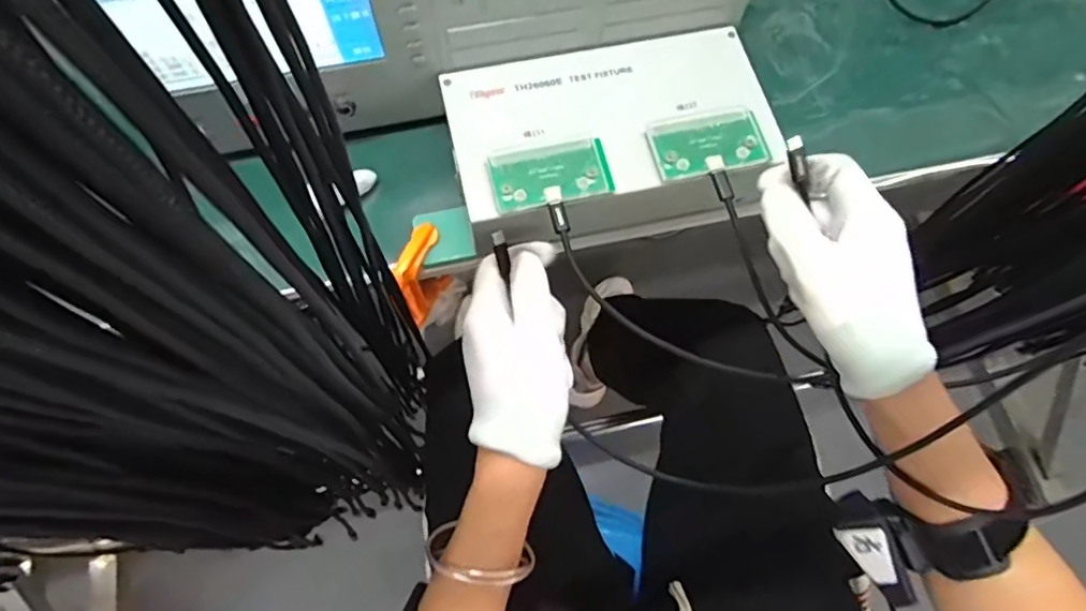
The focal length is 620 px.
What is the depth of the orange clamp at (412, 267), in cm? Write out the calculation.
Opposite edges: (427, 222), (419, 328)
Real size ≈ 7.9 cm
Size in the image = √((427 - 419)² + (328 - 222)²) = 106 px
Distance from the camera = focal length · real size / size in the image = 620 · 7.9 / 106 = 46.2 cm
